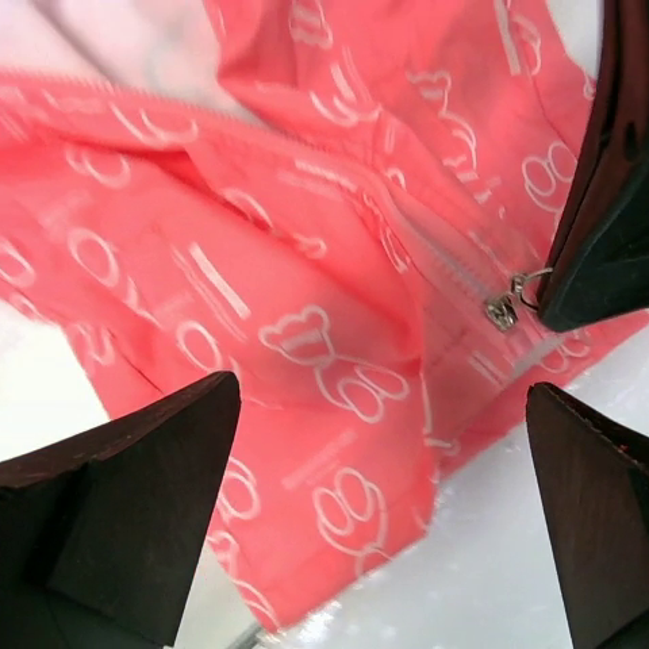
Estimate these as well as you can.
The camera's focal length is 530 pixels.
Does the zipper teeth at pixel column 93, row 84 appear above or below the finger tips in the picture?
Above.
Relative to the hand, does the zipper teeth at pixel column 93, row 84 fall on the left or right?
Left.
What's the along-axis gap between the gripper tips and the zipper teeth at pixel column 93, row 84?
14.7 cm.
